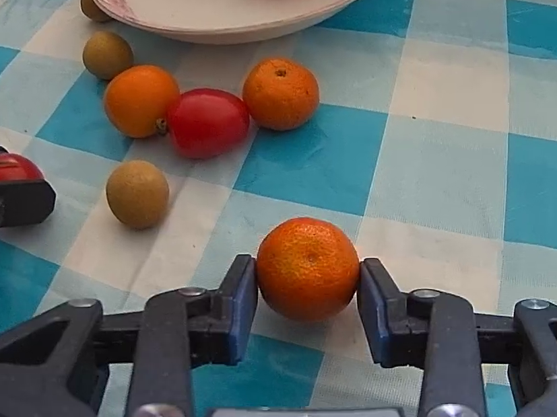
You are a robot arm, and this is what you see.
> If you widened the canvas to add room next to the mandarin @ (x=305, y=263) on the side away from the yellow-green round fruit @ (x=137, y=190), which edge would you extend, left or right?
right
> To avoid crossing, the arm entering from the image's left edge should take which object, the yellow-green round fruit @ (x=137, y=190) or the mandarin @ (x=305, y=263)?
the yellow-green round fruit
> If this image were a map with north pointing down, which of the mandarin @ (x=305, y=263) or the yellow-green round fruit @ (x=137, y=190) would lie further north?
the mandarin
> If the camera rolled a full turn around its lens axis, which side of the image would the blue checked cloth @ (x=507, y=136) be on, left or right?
right
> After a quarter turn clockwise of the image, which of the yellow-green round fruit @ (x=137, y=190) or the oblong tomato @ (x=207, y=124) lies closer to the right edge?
the oblong tomato
